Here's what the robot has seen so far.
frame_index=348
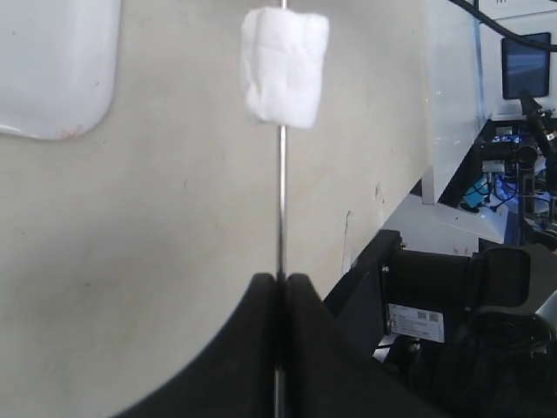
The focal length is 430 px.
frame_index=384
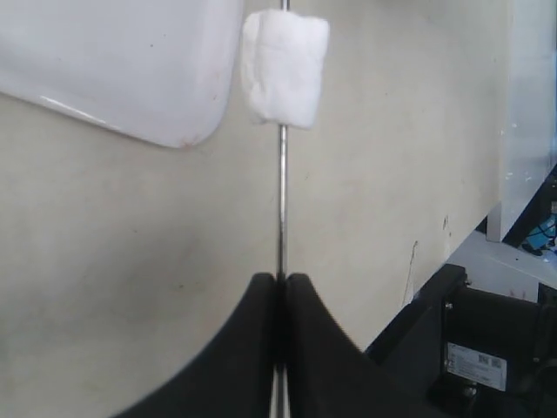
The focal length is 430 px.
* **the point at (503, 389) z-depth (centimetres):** 46.2
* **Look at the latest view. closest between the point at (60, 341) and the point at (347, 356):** point at (347, 356)
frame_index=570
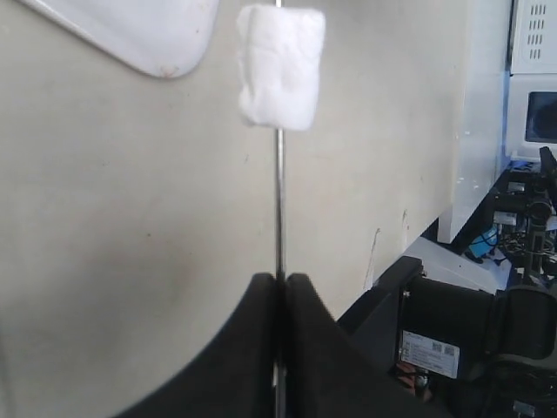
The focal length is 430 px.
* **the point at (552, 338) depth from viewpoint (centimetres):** 42.3
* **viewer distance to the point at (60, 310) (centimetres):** 15.7
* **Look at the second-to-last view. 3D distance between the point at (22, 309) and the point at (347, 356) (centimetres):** 12.6
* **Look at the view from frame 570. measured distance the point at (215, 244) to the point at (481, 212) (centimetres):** 139.5
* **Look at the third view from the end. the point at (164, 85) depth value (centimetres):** 24.0
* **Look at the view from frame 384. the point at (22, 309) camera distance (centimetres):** 15.1
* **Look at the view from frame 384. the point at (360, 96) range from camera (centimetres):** 34.2
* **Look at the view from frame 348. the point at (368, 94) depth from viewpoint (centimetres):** 53.3
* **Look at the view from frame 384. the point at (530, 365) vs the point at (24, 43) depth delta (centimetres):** 29.2
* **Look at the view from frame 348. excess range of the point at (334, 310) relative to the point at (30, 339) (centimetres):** 26.2
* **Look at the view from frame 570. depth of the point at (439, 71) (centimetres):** 63.5
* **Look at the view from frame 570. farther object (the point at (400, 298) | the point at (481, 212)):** point at (481, 212)
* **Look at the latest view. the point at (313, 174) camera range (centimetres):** 32.0
